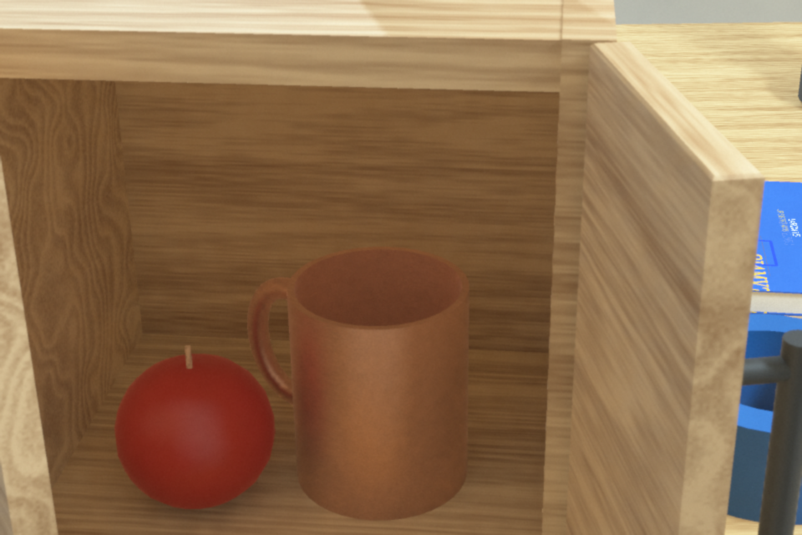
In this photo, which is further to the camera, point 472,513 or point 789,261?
point 789,261

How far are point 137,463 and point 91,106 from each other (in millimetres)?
178

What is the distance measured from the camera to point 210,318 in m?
0.73

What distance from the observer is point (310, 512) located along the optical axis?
59.7 cm

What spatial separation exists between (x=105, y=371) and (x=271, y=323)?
3.71 inches

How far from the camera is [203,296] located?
72.8 centimetres

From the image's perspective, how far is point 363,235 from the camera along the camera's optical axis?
70.1cm

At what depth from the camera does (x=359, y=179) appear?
0.69 m

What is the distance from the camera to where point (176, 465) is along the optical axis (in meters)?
0.57

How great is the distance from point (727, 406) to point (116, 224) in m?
0.40

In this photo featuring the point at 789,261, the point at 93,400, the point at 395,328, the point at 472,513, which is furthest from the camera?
the point at 789,261

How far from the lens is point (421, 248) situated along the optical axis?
70.0cm

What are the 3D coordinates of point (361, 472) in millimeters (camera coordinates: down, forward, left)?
(87, 581, 17)

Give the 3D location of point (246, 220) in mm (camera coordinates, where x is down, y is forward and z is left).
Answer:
(-24, 705, 79)

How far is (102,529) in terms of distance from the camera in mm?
588

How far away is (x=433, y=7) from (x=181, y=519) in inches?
9.89

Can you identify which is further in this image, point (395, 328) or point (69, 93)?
point (69, 93)

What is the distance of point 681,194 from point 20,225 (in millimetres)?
304

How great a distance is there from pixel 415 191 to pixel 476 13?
0.21 metres

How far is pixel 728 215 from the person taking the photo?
1.152 feet

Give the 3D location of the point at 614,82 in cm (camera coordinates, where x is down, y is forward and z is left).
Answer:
(-5.7, 42.5, -6.6)

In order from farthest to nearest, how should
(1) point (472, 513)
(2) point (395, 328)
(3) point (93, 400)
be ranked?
(3) point (93, 400)
(1) point (472, 513)
(2) point (395, 328)
